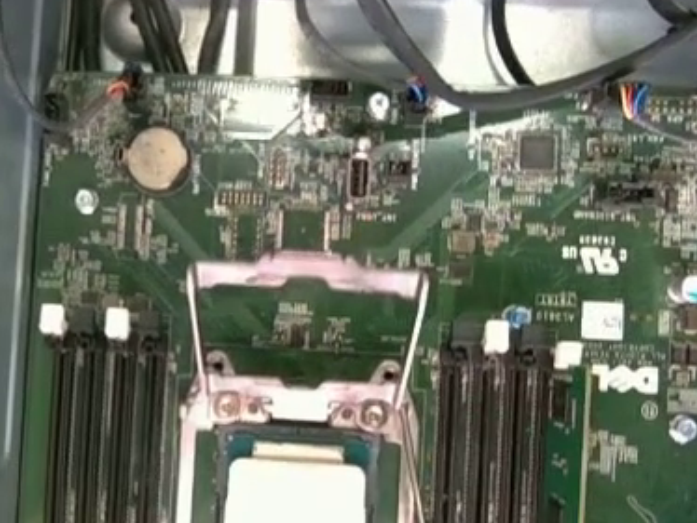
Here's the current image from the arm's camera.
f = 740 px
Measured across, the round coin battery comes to 0.019 m.
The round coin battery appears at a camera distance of 0.239 m.
